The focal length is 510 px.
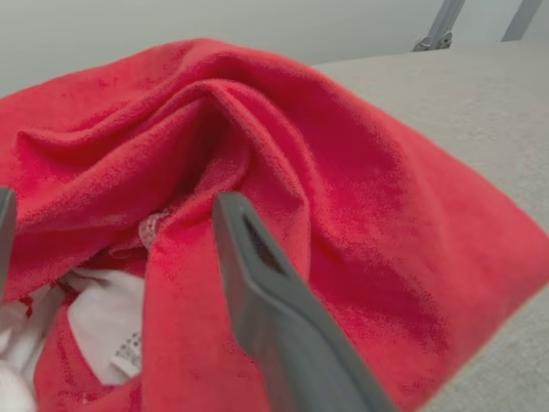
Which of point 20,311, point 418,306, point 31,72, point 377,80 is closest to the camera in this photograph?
point 418,306

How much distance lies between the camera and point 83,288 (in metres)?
0.155

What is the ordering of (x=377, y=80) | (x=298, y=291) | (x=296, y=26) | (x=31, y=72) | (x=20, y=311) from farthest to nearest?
1. (x=296, y=26)
2. (x=31, y=72)
3. (x=377, y=80)
4. (x=20, y=311)
5. (x=298, y=291)

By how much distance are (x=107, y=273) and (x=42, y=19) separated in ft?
1.813

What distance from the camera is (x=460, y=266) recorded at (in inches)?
5.56

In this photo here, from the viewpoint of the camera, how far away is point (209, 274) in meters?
0.128

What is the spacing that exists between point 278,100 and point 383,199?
3.6 cm

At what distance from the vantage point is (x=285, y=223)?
128 millimetres

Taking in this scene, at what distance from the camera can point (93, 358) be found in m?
0.144

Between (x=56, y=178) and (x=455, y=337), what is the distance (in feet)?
0.368

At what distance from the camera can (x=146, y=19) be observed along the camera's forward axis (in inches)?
27.10

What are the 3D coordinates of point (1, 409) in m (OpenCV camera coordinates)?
(-0.077, 0.060, 0.131)

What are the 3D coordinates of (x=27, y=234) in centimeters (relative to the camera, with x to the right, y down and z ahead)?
(-7.1, 0.9, 13.4)

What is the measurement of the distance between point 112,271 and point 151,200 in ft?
0.096

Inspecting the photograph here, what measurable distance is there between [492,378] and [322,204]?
0.174 metres

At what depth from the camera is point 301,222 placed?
127mm

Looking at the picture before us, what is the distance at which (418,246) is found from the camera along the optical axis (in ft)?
0.443

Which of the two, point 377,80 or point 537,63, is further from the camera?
point 537,63

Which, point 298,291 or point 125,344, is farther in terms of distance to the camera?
point 125,344

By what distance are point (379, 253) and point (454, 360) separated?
0.030 meters

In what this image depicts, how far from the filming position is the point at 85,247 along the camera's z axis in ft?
0.474

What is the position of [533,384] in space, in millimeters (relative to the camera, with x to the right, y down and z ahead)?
(114, 81, 272)
